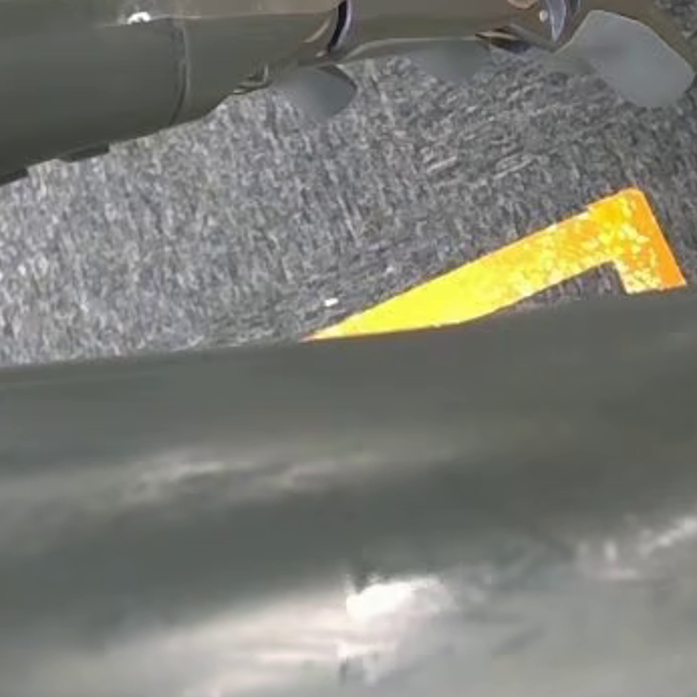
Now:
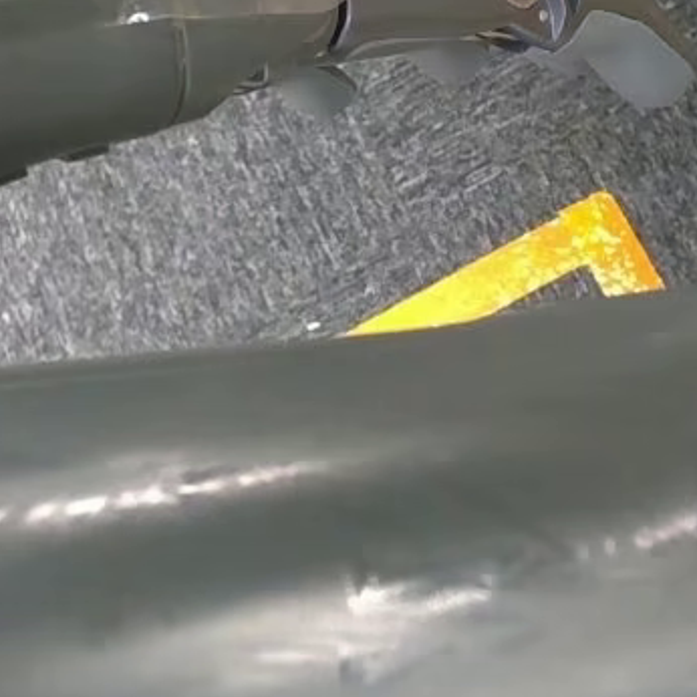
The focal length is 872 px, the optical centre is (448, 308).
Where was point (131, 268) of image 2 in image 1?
[151, 230]
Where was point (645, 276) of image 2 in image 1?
[670, 277]
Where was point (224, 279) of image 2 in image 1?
[244, 248]
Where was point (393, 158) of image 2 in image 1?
[424, 138]
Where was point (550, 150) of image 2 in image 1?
[583, 142]
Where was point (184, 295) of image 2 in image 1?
[202, 261]
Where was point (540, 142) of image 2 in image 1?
[574, 133]
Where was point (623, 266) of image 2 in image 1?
[648, 266]
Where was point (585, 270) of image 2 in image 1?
[609, 267]
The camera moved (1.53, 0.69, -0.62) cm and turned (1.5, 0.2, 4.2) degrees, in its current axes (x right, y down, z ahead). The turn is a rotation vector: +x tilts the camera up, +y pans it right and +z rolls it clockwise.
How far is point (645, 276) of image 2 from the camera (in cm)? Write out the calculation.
In image 1: (670, 277)
Lens distortion: small
With the camera's turn undone = (670, 277) rotated by (-1.5, -0.2, -4.2) degrees = (665, 284)
Parallax in x = 665 - 645 = 20 px
Pixels from centre = 665 - 448 = 217 px
Depth = (focal length * move right - pixels from centre * move ahead) / parallax = (872 * 1.53 - 217 * (-0.62)) / 20 = (1334.16 - (-134.54)) / 20 = 1468.7 / 20 = 73.4 cm
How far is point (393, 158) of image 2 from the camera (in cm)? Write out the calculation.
In image 1: (424, 138)
Lens distortion: small
With the camera's turn undone = (424, 138) rotated by (-1.5, -0.2, -4.2) degrees = (410, 164)
Parallax in x = 410 - 393 = 17 px
Pixels from centre = 410 - 448 = -38 px
Depth = (focal length * move right - pixels from centre * move ahead) / parallax = (872 * 1.53 - (-38) * (-0.62)) / 17 = (1334.16 - 23.56) / 17 = 1310.6 / 17 = 77.1 cm
